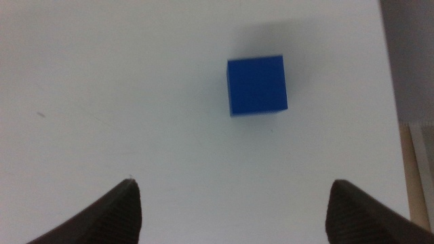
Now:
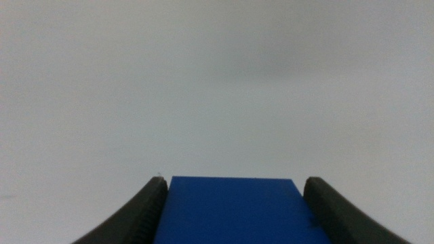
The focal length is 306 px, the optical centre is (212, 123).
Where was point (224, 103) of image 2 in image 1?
[198, 48]
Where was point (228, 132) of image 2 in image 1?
[202, 69]
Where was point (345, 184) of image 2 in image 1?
[293, 107]
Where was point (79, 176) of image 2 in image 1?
[98, 102]
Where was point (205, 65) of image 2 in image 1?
[184, 22]
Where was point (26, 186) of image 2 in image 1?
[62, 110]
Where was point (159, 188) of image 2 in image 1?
on the gripper
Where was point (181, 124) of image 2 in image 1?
[168, 64]
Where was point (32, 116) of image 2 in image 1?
[69, 60]
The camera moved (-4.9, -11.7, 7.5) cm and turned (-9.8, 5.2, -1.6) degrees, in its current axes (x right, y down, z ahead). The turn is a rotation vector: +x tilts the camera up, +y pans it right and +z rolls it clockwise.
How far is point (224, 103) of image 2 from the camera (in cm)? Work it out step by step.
Match in image 1: (198, 48)
Lens distortion: small
Without the rotation = (198, 48) rotated by (9.8, -5.2, 1.6) degrees = (171, -12)
Shift in y = -12 - 103 = -115 px
Pixels from centre = -12 - 123 = -135 px
Depth = (focal length * move down - pixels from centre * move ahead) / shift = (306 * (-11.7) - (-135) * 7.5) / (-115) = (-3580.2 - (-1012.5)) / (-115) = -2567.7 / (-115) = 22.3 cm
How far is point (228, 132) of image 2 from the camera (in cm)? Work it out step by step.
Match in image 1: (202, 69)
Lens distortion: small
Without the rotation = (202, 69) rotated by (9.8, -5.2, 1.6) degrees = (175, 11)
Shift in y = 11 - 132 = -121 px
Pixels from centre = 11 - 123 = -112 px
Depth = (focal length * move down - pixels from centre * move ahead) / shift = (306 * (-11.7) - (-112) * 7.5) / (-121) = (-3580.2 - (-840)) / (-121) = -2740.2 / (-121) = 22.6 cm
